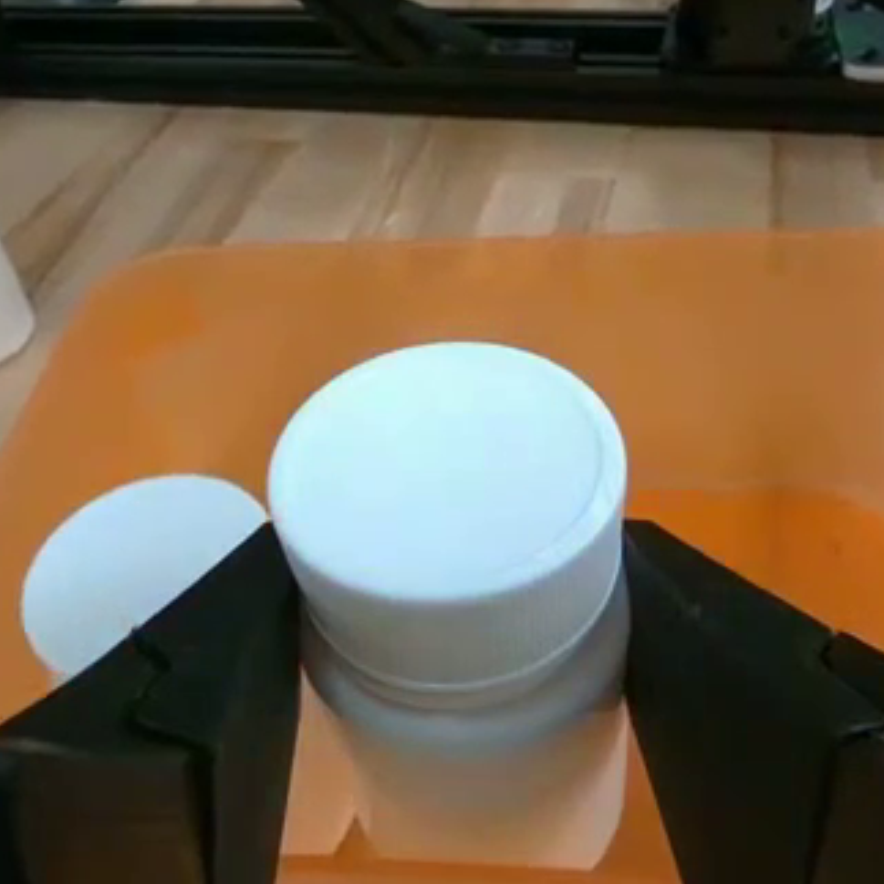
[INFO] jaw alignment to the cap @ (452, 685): 0.3 cm to the left, then 0.7 cm down
